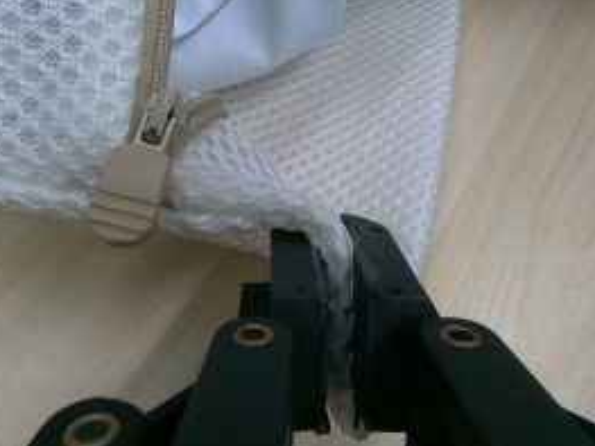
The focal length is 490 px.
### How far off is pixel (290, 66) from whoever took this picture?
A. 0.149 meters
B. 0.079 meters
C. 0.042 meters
A

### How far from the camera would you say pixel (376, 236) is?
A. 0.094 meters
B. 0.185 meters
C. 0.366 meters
A

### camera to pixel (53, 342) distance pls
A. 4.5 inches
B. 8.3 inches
A

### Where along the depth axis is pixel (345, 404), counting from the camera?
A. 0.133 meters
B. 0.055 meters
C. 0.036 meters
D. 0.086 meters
D

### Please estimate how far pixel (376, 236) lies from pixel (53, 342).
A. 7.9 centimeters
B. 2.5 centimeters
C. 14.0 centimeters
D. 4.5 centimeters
A

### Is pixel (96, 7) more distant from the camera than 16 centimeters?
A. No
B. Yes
A

